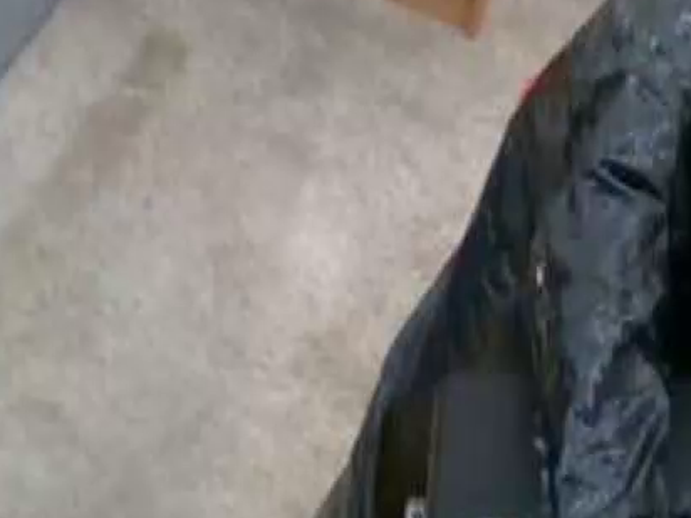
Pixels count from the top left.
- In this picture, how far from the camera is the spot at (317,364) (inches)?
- Its depth is about 24.7 inches.
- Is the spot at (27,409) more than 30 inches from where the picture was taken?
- no
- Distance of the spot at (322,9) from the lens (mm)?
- Its depth is about 968 millimeters.
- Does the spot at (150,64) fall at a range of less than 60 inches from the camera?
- yes
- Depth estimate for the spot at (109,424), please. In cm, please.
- 56.2 centimeters or so.
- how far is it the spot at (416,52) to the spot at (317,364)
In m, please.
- That's roughly 0.413 meters.
